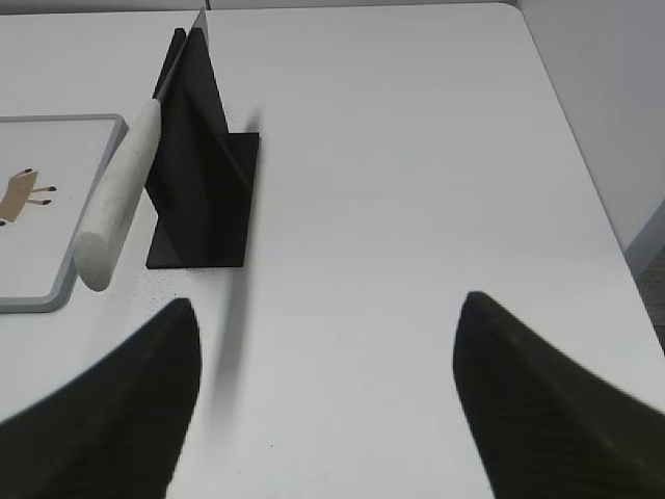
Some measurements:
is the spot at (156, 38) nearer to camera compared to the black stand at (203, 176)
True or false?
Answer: False
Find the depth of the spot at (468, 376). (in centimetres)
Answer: 11.2 centimetres
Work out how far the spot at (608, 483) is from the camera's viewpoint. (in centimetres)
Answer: 6.4 centimetres
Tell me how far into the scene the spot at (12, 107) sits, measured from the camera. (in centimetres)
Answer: 53.9 centimetres
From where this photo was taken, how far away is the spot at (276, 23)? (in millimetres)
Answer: 622 millimetres
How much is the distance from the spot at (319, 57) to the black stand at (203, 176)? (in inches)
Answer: 9.7 inches
